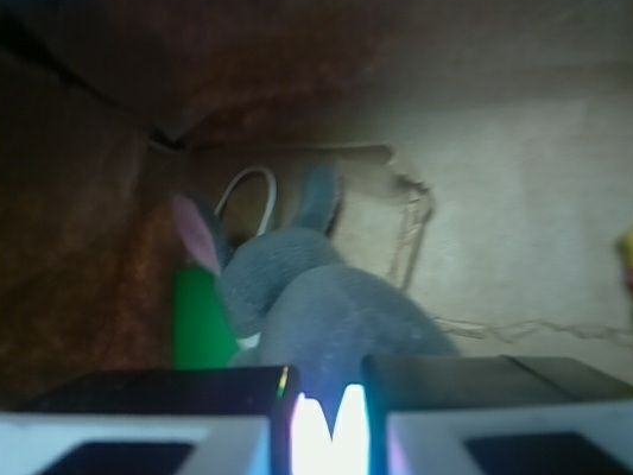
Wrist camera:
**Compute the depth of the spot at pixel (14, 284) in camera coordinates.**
10.2 cm

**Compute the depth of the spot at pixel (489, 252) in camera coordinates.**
12.1 cm

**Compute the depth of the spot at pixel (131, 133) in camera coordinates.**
12.8 cm

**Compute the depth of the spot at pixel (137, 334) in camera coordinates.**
13.7 cm

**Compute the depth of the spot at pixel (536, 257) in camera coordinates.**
11.7 cm

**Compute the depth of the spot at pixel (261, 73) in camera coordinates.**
12.9 cm

